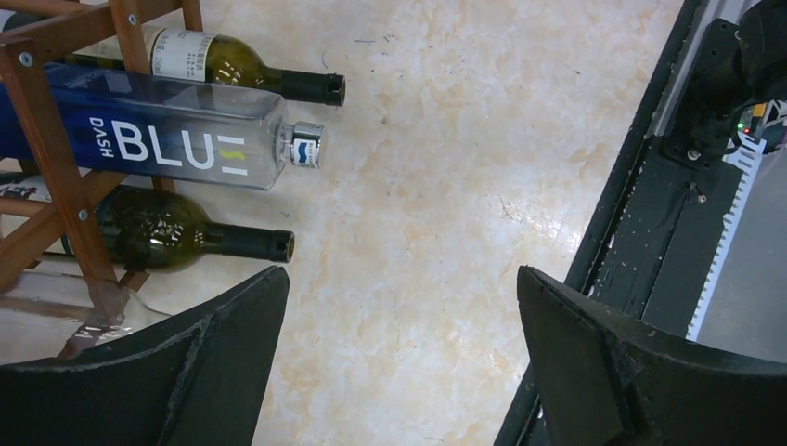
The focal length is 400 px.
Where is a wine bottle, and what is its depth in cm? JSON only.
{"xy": [154, 125], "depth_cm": 27.4}
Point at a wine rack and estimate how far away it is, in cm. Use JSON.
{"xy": [80, 23], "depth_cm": 26.7}
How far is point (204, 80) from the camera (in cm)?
34.6
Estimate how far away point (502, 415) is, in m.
0.424
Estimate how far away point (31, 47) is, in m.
0.225
